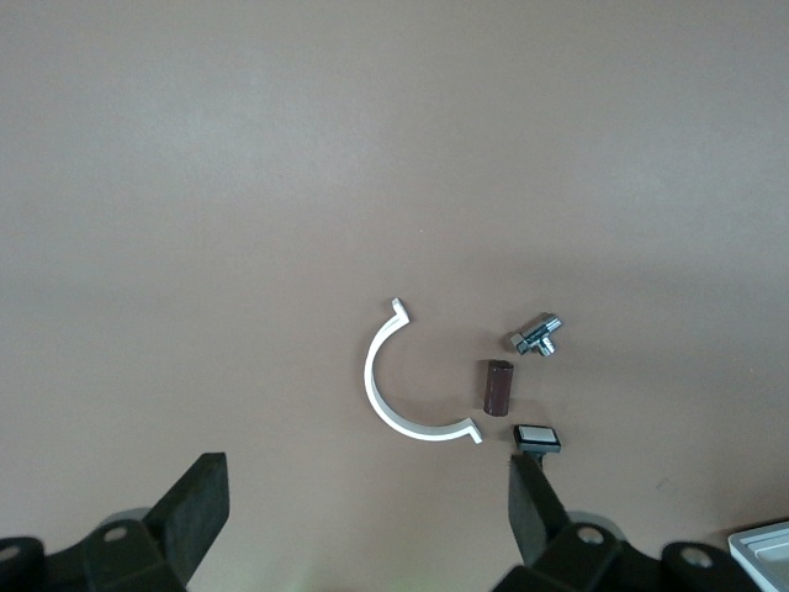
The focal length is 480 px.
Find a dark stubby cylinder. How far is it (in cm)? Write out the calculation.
Location: (499, 370)
Opposite edges: (495, 414), (501, 361)
Span in the image = √((501 − 495)² + (414 − 361)²) = 53 px
Real span ≈ 6.5 cm
Depth = focal length × real span / span in the image = 480 × 6.5 / 53 = 58.9 cm
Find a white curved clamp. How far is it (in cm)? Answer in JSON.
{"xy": [423, 432], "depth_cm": 57.9}
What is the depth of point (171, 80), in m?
0.513
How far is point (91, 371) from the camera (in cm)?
59.0
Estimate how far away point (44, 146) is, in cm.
53.2
